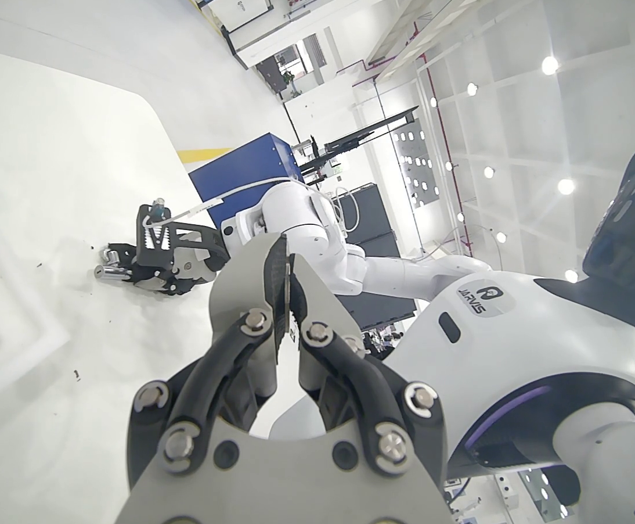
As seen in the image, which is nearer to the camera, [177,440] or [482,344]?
[177,440]

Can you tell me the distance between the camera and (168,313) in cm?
43.8

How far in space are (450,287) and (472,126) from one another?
6554 millimetres

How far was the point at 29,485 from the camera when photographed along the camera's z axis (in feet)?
0.612

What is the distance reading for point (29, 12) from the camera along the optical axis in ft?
2.977

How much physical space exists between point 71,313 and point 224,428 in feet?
1.095

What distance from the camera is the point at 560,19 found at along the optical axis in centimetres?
345.1

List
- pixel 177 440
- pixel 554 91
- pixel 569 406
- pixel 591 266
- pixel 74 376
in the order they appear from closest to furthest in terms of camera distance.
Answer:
pixel 177 440, pixel 74 376, pixel 569 406, pixel 591 266, pixel 554 91

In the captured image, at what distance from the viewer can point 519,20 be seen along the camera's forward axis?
397.1 centimetres

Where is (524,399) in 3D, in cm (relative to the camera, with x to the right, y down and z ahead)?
(25.0, 16.6, 34.5)

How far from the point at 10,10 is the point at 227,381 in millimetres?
1722

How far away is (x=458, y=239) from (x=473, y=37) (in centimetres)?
403.7

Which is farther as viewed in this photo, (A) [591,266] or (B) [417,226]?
(B) [417,226]

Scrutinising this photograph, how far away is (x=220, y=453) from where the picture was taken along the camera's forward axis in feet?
0.197

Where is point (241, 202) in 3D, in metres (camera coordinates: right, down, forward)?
(-0.255, -0.199, 0.907)

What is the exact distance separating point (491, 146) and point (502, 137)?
29.7 cm

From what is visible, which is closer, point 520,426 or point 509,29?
point 520,426

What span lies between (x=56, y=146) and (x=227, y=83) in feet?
13.299

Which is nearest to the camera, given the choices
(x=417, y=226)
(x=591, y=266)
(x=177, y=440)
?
(x=177, y=440)

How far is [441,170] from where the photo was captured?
21.723ft

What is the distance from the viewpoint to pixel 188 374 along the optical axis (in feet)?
0.256

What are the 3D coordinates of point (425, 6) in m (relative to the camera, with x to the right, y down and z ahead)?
(2.176, -5.061, 5.349)

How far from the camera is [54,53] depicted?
1.001m
